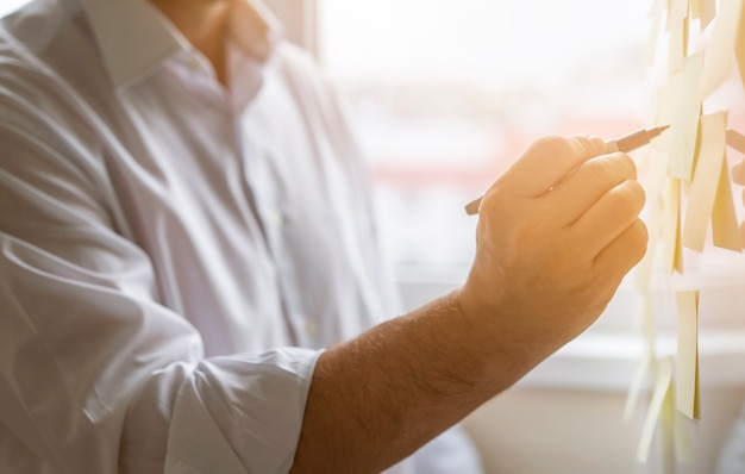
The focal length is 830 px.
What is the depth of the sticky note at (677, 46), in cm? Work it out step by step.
Opposite edges: (682, 19), (679, 70)
Physical size ≈ 3.7 cm
Apparent size = √((682 − 679)² + (70 − 19)²) = 51 px
Distance = focal length × physical size ÷ apparent size = 830 × 3.7 ÷ 51 = 60.2 cm
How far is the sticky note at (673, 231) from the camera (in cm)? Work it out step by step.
Opposite edges: (673, 178), (673, 272)
Physical size ≈ 7.0 cm
Apparent size = 272 − 178 = 94 px
Distance = focal length × physical size ÷ apparent size = 830 × 7.0 ÷ 94 = 61.8 cm
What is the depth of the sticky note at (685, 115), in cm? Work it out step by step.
Opposite edges: (694, 53), (677, 178)
Physical size ≈ 8.6 cm
Apparent size = √((694 − 677)² + (178 − 53)²) = 126 px
Distance = focal length × physical size ÷ apparent size = 830 × 8.6 ÷ 126 = 56.7 cm
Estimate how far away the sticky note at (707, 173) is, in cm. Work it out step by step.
Opposite edges: (717, 112), (694, 251)
Physical size ≈ 9.1 cm
Apparent size = √((717 − 694)² + (251 − 112)²) = 141 px
Distance = focal length × physical size ÷ apparent size = 830 × 9.1 ÷ 141 = 53.6 cm
